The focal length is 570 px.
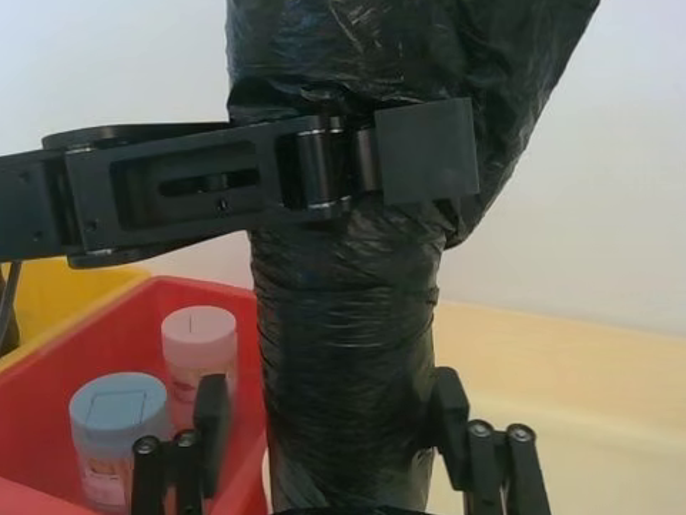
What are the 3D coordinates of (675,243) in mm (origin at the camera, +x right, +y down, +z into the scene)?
(245, -10, 432)

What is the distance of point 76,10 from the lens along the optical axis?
0.49 metres

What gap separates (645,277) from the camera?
1.457ft

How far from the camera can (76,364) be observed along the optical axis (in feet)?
1.22

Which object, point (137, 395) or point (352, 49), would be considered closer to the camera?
point (352, 49)

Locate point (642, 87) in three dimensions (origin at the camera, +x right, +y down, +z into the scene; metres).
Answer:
(0.208, -0.118, 0.406)

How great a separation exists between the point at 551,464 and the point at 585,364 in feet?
0.26

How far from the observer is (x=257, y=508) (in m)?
0.26

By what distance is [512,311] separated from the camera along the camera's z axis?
43.0 centimetres

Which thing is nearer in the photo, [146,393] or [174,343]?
[146,393]

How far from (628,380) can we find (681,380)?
0.03 m

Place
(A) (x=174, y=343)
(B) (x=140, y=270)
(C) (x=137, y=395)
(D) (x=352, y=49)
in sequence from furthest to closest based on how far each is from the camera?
(B) (x=140, y=270)
(A) (x=174, y=343)
(C) (x=137, y=395)
(D) (x=352, y=49)

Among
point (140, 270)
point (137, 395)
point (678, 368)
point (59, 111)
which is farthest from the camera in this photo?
point (59, 111)

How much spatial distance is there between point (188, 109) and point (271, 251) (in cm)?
40.5

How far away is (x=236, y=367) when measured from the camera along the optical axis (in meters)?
0.38

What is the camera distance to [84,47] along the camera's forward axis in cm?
50.2

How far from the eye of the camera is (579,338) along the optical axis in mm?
419

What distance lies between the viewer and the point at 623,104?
1.351 feet

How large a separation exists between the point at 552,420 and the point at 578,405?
0.072ft

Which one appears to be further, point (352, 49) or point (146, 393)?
point (146, 393)

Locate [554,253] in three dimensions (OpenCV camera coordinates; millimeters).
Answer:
(165, -3, 455)

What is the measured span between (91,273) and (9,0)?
10.81 inches

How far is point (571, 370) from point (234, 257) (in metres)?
0.30
